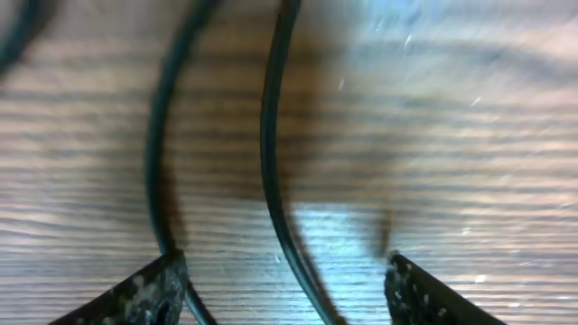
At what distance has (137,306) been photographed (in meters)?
0.067

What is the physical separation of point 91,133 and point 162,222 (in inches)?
1.39

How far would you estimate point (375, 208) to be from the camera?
0.311 feet

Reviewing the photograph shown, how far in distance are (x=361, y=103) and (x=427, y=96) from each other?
18 millimetres

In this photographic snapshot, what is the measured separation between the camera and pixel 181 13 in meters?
0.075

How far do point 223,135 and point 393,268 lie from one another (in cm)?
6.5

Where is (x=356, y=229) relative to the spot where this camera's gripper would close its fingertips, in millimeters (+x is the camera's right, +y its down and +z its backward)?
(23, -11, -3)

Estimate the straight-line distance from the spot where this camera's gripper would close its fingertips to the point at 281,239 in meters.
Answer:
0.009

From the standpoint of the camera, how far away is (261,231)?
0.326 feet

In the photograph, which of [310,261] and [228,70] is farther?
[310,261]

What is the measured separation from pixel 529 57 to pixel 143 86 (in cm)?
10.4

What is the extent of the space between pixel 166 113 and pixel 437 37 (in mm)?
76

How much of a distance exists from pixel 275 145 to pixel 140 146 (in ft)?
0.136

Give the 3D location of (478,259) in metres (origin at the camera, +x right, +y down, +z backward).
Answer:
(0.066, 0.034, -0.101)

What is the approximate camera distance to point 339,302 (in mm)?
111

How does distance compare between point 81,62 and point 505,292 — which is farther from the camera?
point 505,292

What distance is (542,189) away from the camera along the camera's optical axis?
3.56 inches

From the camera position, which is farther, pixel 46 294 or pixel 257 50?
pixel 46 294

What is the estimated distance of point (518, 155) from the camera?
0.284 feet

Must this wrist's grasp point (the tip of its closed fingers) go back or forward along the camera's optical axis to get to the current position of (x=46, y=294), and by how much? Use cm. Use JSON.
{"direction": "forward", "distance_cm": 1.8}

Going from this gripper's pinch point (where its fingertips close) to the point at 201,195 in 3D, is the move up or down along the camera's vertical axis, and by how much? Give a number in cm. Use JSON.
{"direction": "up", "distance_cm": 2.3}

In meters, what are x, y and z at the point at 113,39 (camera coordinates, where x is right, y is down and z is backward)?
(-0.047, -0.033, -0.077)

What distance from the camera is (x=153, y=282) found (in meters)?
0.073

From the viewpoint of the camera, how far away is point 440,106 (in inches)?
3.22

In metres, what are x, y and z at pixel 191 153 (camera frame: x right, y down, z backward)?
(-0.030, -0.003, -0.089)
